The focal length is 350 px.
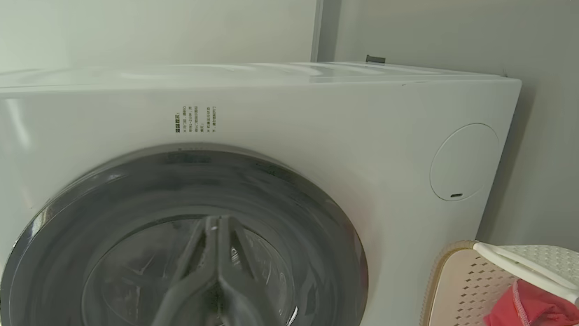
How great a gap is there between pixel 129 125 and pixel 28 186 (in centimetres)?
14.1

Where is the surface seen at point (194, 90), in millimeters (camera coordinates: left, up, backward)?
(107, 82, -393)

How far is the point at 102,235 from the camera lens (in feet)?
1.268

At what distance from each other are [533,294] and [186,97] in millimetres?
500

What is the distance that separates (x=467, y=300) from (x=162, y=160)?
44.4 centimetres

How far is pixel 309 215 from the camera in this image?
1.448 ft

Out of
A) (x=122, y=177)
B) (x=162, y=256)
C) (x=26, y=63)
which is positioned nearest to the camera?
(x=122, y=177)

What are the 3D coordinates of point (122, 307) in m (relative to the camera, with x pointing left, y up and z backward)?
(0.248, -0.213, -0.460)

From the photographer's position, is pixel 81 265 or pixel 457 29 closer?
pixel 81 265

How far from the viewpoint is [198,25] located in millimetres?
944

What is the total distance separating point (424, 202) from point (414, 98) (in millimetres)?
146

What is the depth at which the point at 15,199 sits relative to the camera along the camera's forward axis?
14.26 inches

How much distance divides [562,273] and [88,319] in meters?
0.560

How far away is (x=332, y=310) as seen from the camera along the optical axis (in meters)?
0.491

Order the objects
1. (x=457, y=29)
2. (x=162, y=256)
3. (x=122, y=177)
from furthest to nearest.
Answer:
(x=457, y=29), (x=162, y=256), (x=122, y=177)

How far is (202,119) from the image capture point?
403 mm

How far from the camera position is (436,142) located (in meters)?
0.499

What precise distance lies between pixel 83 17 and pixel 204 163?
0.737 metres

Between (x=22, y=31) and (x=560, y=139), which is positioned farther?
(x=22, y=31)

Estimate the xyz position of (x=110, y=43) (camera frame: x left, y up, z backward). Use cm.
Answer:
(46.5, 31.5, -89.2)

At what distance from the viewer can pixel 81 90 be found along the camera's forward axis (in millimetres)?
358

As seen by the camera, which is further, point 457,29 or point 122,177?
point 457,29

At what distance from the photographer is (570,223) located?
46.5 cm
